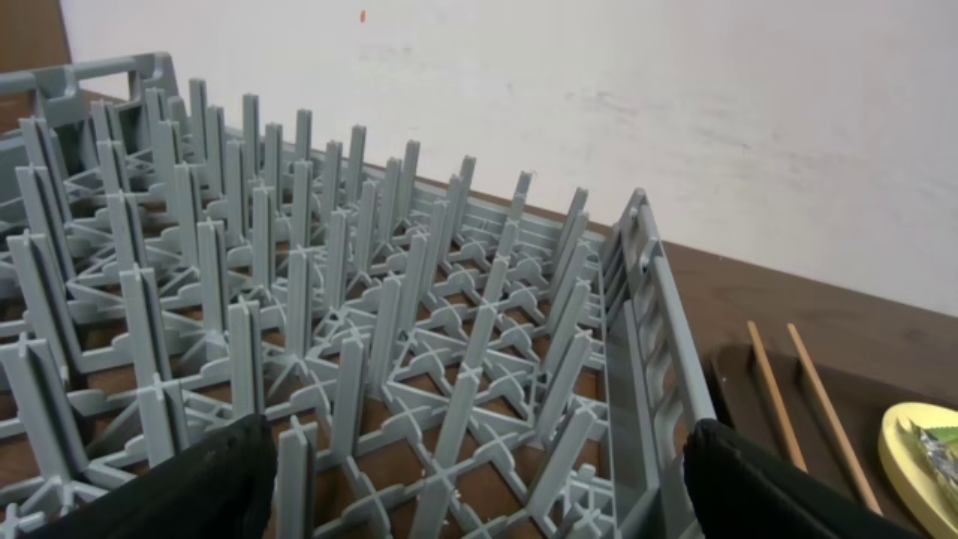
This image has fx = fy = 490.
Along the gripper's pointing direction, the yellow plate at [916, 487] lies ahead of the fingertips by 157 millimetres.
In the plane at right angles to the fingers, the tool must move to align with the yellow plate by 292 millimetres right and 202 millimetres down.
